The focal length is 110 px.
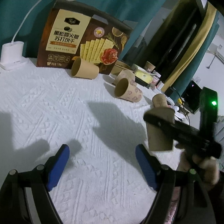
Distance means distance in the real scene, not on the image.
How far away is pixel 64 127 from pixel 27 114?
0.081 m

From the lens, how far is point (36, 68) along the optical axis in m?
0.264

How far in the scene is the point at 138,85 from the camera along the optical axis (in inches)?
23.77

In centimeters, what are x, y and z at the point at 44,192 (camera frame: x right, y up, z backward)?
(-4.2, -5.2, -4.2)

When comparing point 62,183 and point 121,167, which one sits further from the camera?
point 121,167

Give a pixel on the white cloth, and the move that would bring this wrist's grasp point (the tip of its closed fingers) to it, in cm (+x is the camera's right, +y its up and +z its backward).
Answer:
[62,107], offset (-9.6, 5.4, -8.7)

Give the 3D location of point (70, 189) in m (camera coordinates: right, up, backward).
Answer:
(-0.056, -0.110, -0.113)

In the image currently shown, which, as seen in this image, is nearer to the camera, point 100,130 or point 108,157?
point 108,157

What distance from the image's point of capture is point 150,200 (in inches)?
5.95

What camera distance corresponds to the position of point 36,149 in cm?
12.5

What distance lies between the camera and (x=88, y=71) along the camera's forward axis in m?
0.328

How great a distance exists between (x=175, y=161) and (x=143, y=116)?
229 mm

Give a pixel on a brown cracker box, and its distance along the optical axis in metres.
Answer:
(84, 38), 0.292 metres

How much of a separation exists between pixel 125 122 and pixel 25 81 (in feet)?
0.985

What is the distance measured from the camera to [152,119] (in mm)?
189

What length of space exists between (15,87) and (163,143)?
35.4 centimetres

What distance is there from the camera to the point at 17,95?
6.43 inches

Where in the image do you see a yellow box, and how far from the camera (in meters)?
(144, 76), 0.579 meters

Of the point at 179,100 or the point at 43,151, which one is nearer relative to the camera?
the point at 43,151

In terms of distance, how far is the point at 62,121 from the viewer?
18.9cm
